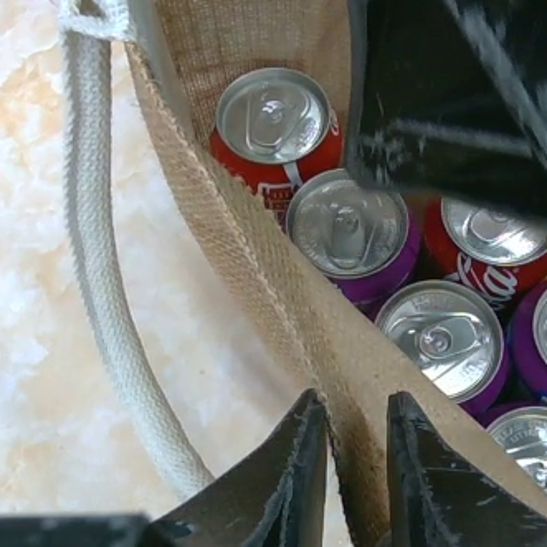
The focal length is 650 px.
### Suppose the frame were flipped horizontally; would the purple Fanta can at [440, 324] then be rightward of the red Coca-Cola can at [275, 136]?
No.

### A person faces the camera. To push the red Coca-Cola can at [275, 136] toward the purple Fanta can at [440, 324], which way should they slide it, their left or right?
Left.

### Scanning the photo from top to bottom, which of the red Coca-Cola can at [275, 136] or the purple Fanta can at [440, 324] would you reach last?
The purple Fanta can.

